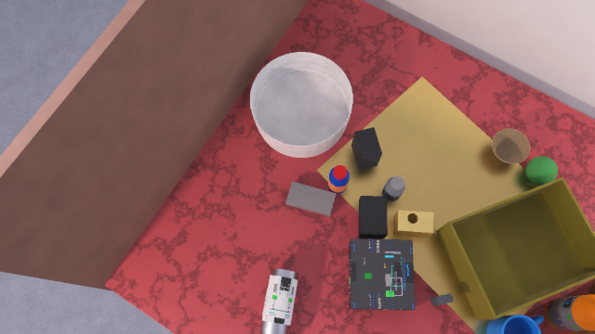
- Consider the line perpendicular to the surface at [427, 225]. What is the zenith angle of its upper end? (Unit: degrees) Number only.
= 0
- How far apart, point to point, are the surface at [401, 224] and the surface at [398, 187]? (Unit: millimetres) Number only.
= 82
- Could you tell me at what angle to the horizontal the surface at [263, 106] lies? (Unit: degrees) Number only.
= 1
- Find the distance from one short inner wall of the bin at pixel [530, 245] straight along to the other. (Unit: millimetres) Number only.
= 259
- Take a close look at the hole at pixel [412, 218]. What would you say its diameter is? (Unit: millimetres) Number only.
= 23
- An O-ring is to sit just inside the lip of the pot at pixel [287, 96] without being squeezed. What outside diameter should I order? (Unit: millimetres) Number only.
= 233
